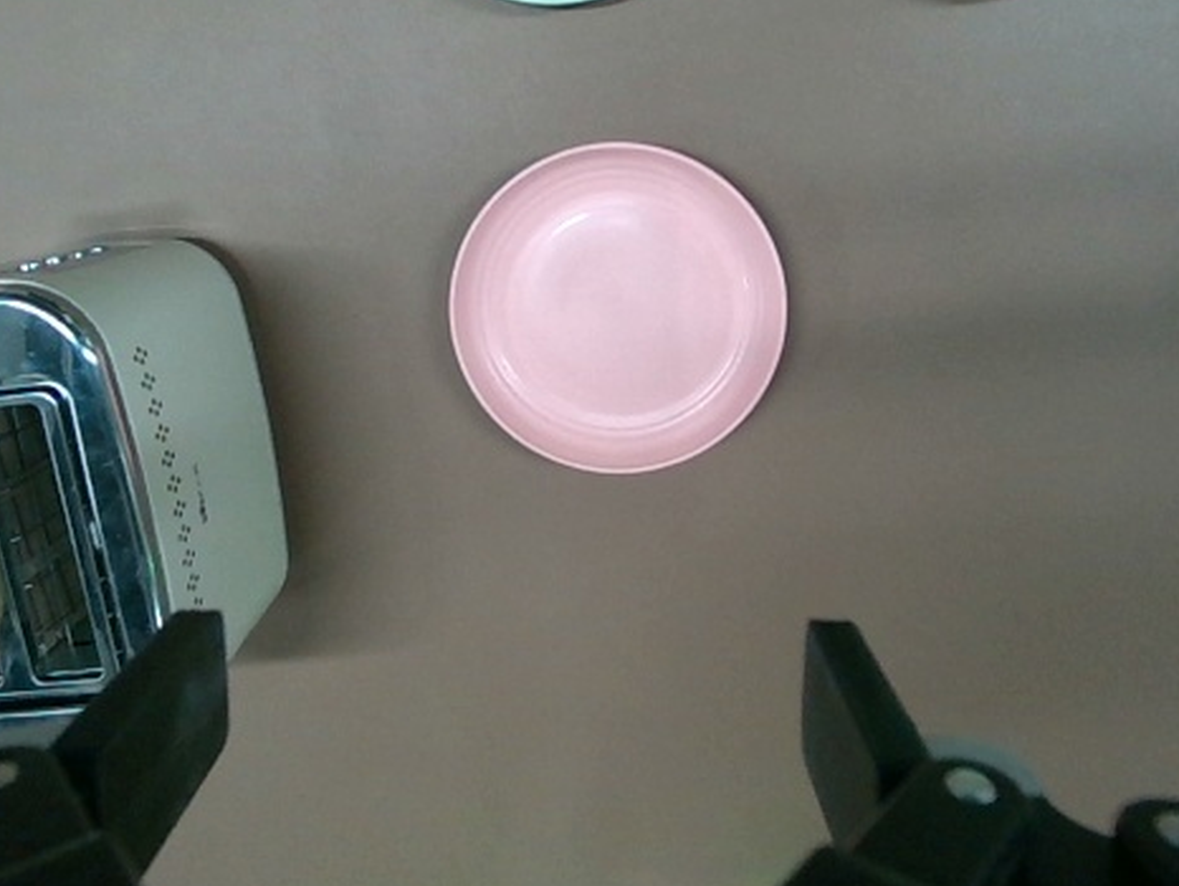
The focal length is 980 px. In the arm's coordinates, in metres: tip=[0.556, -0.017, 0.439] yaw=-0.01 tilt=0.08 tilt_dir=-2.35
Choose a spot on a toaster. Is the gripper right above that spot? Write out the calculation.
Toaster: at (84, 391)
Where the gripper would land: (605, 297)
Offset right in the image: about -0.231 m
Offset up in the image: about -0.015 m
Image right, in the arm's axes = (cos(yaw), sin(yaw)) = (cos(-0.01), sin(-0.01)) = (1.000, -0.010)
Image up, in the arm's axes = (-sin(yaw), cos(yaw)) = (0.010, 1.000)
Move = offset right * image right + offset up * image up = -0.231 * (1.000, -0.010) + (-0.015) * (0.010, 1.000) = (-0.231, -0.013) m
Target = tip + move = (0.556, -0.017) + (-0.231, -0.013) = (0.325, -0.030) m
Distance to move = sqrt((-0.231)^2 + (-0.013)^2) = 0.231 m
Lined up (within 0.02 m)? 0.231 >= 0.02, so no
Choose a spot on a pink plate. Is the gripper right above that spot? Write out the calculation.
Pink plate: at (618, 284)
Where the gripper would land: (605, 297)
Offset right in the image: about 0.008 m
Offset up in the image: about 0.008 m
Image right, in the arm's axes = (cos(yaw), sin(yaw)) = (cos(-0.01), sin(-0.01)) = (1.000, -0.010)
Image up, in the arm's axes = (-sin(yaw), cos(yaw)) = (0.010, 1.000)
Move = offset right * image right + offset up * image up = 0.008 * (1.000, -0.010) + 0.008 * (0.010, 1.000) = (0.008, 0.008) m
Target = tip + move = (0.556, -0.017) + (0.008, 0.008) = (0.564, -0.009) m
Distance to move = sqrt(0.008^2 + 0.008^2) = 0.011 m
Lined up (within 0.02 m)? 0.011 < 0.02, so yes
